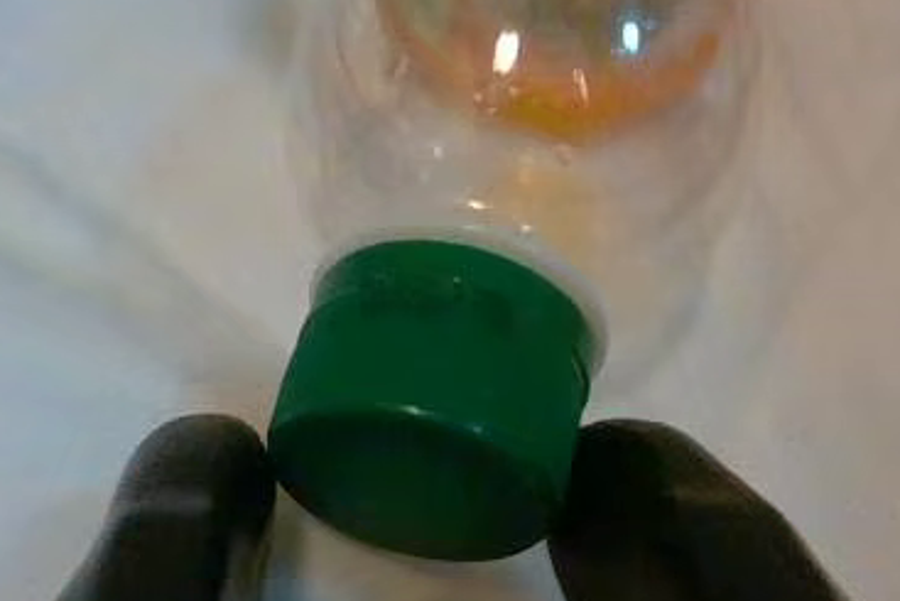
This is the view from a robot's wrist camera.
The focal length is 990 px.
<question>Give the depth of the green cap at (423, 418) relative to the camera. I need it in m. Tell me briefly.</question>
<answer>The green cap at (423, 418) has a depth from the camera of 0.088 meters.</answer>
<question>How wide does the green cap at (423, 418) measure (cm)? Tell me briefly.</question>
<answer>The physical width of the green cap at (423, 418) comes out to 2.9 centimeters.</answer>
